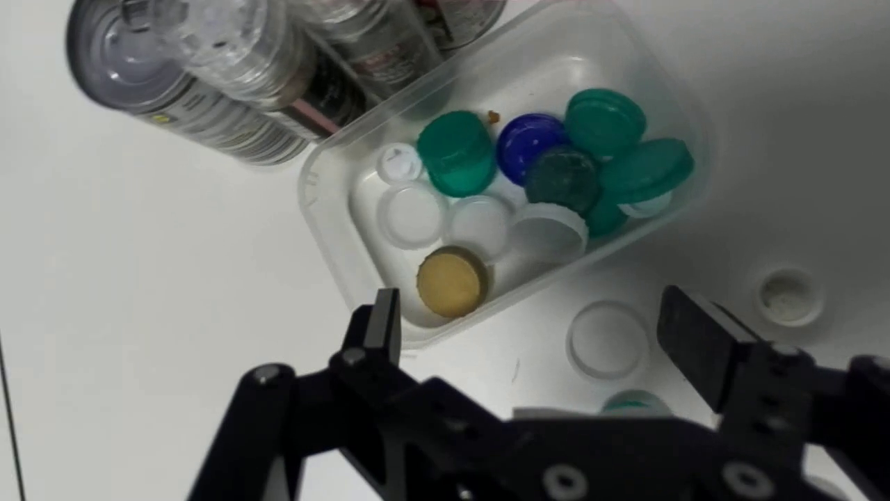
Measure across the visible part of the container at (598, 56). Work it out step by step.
True span ≈ 20.7 cm
Opposite edges: (336, 279), (668, 72)
Span in pixels = √((668 − 336)² + (279 − 72)²) = 391 px
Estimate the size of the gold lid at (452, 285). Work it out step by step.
True span ≈ 3.9 cm
Opposite edges: (452, 246), (452, 317)
Span in pixels = 317 − 246 = 71 px
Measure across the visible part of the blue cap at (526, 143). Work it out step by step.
True span ≈ 3.9 cm
Opposite edges: (500, 168), (554, 118)
Span in pixels = √((554 − 500)² + (168 − 118)²) = 74 px
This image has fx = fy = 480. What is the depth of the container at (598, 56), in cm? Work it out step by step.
Distance from the camera = focal length × true span ÷ span in pixels = 480 × 20.7 ÷ 391 = 25.4 cm
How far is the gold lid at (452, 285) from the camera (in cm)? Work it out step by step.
Distance from the camera = focal length × true span ÷ span in pixels = 480 × 3.9 ÷ 71 = 26.4 cm
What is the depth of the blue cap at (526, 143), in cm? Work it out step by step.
Distance from the camera = focal length × true span ÷ span in pixels = 480 × 3.9 ÷ 74 = 25.3 cm
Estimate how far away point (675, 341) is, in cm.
14.9
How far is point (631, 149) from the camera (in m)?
0.231
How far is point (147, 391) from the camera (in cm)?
31.6
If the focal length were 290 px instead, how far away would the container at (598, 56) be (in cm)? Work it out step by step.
Distance from the camera = focal length × true span ÷ span in pixels = 290 × 20.7 ÷ 391 = 15.4 cm
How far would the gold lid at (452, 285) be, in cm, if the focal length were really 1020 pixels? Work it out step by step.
Distance from the camera = focal length × true span ÷ span in pixels = 1020 × 3.9 ÷ 71 = 56.0 cm
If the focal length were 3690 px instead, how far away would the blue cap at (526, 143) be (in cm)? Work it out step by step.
Distance from the camera = focal length × true span ÷ span in pixels = 3690 × 3.9 ÷ 74 = 194.5 cm
